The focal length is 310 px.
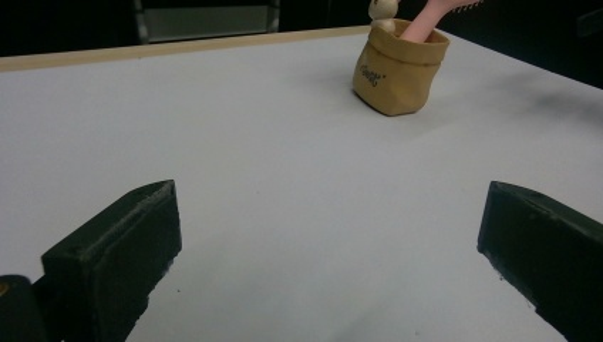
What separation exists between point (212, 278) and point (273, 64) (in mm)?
296

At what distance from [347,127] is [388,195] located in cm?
9.2

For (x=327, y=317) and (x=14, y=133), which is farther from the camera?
(x=14, y=133)

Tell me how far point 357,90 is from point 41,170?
287mm

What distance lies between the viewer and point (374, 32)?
30.4cm

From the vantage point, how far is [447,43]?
0.29m

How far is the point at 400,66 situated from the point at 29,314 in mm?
302

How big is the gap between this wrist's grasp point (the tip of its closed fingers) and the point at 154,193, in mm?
59

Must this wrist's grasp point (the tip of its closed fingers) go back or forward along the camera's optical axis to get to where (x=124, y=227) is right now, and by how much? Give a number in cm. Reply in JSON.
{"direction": "back", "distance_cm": 4.8}

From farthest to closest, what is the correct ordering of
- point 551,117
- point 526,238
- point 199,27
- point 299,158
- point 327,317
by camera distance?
point 199,27 > point 551,117 > point 299,158 > point 327,317 > point 526,238

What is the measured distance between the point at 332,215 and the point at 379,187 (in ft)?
0.17

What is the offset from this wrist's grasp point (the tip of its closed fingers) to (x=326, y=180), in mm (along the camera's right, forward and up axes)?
(9, 123, 0)

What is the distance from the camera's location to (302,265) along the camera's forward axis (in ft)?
0.58

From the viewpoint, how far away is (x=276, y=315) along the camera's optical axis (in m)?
0.15

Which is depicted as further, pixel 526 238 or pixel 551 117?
pixel 551 117

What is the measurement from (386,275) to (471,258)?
0.206 ft

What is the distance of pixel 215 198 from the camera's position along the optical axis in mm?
207

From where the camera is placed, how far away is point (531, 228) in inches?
2.84

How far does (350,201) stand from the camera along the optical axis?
0.22 meters

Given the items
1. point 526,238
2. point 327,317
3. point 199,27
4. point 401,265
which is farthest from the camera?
point 199,27

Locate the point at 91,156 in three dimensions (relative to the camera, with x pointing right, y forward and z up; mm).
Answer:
(-152, 221, 11)

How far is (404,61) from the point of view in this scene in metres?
0.28

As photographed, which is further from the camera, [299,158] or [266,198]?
[299,158]

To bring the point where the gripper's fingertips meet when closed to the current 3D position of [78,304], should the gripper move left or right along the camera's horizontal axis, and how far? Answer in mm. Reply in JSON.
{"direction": "left", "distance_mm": 50}

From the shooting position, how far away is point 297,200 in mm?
217

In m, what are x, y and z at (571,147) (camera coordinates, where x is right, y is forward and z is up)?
(0.290, 0.330, 0.025)

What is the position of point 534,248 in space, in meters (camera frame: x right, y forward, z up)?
(0.054, 0.072, -0.018)
